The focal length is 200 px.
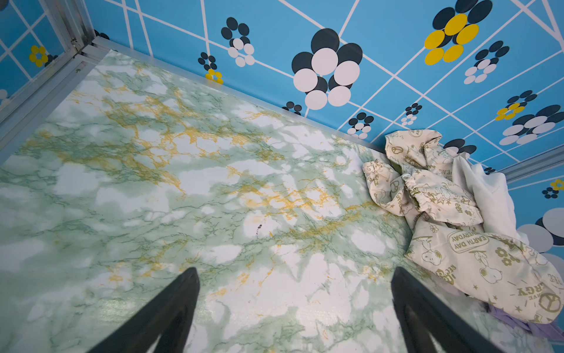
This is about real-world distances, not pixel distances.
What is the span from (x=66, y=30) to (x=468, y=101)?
840 millimetres

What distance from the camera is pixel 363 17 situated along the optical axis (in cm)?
35.1

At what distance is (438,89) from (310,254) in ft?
1.480

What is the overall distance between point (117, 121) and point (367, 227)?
48.8 centimetres

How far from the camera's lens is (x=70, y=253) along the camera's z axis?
220 mm

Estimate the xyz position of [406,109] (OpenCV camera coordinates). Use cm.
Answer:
(29.2, -13.2, 51.2)

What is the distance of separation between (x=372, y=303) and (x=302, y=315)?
141 mm

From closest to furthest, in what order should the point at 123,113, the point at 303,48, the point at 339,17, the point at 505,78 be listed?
the point at 123,113
the point at 339,17
the point at 303,48
the point at 505,78

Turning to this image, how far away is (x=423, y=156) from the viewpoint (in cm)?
56.9

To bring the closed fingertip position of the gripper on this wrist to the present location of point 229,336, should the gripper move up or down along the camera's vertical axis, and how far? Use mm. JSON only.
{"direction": "down", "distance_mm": 150}

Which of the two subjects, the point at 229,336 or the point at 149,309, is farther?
the point at 229,336

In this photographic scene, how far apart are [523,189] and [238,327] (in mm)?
929

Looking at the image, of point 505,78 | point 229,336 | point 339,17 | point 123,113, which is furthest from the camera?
point 505,78

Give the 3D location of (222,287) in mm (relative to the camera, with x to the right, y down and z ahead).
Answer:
(-96, 156, 267)

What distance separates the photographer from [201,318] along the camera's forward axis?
9.58 inches

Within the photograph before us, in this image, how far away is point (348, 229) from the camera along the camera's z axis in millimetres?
402

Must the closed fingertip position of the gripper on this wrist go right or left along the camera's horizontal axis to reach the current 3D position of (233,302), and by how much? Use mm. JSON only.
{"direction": "left", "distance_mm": 79}

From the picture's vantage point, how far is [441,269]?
1.301ft

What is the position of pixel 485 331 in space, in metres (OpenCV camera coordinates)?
(0.414, 0.338, 0.427)

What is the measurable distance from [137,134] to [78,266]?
6.88 inches

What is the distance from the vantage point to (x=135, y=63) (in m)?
0.362

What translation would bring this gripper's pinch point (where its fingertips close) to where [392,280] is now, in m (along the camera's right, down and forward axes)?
(0.048, 0.001, 0.000)

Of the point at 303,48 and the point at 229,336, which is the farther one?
the point at 303,48

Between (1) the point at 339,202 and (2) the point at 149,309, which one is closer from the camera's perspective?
(2) the point at 149,309

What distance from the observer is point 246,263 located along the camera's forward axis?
0.293 m

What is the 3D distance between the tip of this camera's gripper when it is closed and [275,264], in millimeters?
237

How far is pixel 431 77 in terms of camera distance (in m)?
0.436
